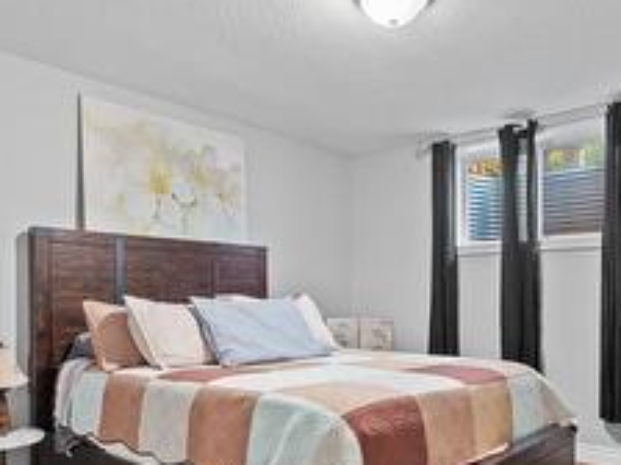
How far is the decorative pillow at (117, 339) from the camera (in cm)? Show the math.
Edge pixels: (100, 301), (116, 370)
Real size ≈ 34.0 cm
Size in pixels = √((116 - 100)² + (370 - 301)²) = 71 px
Focal length ≈ 560 px
Depth = focal length × real size / size in pixels = 560 × 34.0 / 71 = 268.2 cm
